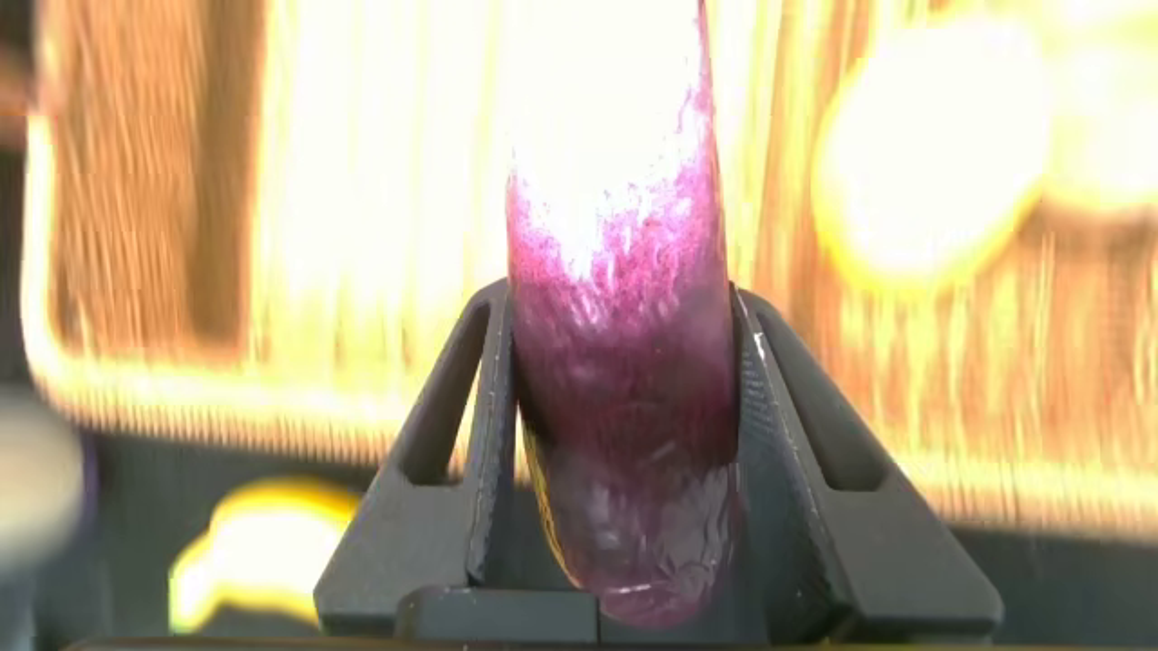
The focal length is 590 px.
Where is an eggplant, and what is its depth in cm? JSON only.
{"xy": [617, 254], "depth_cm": 9.6}
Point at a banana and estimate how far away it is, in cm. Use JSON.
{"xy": [250, 566], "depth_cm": 22.8}
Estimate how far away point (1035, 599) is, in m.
0.23
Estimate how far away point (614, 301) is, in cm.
9.8
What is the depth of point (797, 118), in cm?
22.4
